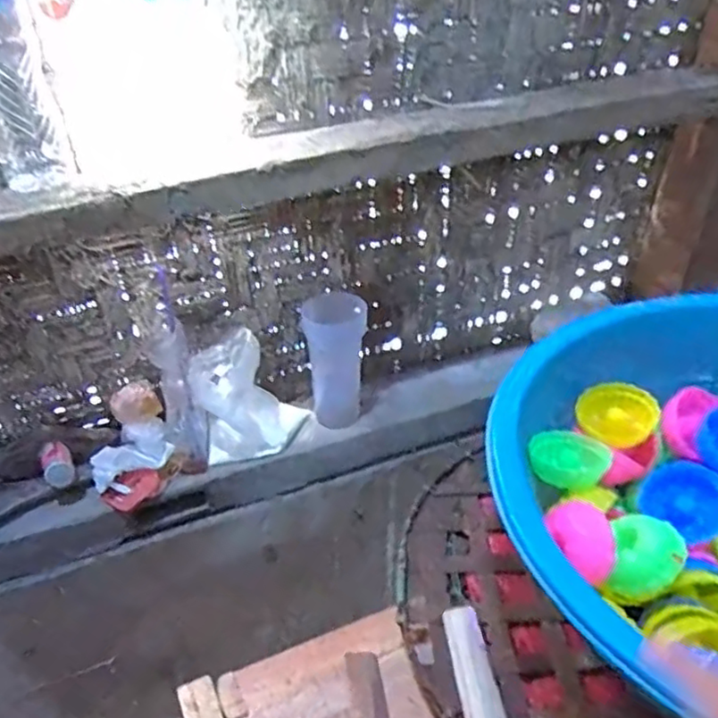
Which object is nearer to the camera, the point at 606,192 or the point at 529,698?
the point at 529,698

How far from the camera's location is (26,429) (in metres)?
0.734

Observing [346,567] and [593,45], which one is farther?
[346,567]

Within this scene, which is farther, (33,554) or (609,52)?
(609,52)

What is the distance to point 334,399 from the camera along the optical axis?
32.82 inches

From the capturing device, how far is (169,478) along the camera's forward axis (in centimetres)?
75.7

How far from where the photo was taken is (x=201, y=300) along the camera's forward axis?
2.516 feet

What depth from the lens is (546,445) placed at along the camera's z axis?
53.2cm

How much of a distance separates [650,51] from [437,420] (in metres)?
0.496

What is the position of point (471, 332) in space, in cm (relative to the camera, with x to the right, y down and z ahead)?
(15.9, -3.3, 96.8)

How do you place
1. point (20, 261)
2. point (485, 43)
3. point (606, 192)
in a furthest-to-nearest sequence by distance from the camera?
point (606, 192) > point (485, 43) > point (20, 261)

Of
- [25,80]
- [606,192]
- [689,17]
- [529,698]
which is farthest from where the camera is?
[606,192]

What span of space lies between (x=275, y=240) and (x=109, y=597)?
50.0 cm

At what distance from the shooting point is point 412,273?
0.867 metres

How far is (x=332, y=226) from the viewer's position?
792 mm

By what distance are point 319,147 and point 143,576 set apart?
1.834 ft

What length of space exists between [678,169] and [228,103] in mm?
593

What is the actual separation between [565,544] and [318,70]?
519mm

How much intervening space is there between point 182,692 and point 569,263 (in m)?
0.777

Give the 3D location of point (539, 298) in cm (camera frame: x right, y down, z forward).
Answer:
(25.9, -8.2, 98.7)

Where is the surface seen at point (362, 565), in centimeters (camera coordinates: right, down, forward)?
(0.4, 31.7, 95.1)

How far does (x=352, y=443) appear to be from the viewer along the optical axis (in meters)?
0.830

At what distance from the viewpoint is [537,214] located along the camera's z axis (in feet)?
2.963
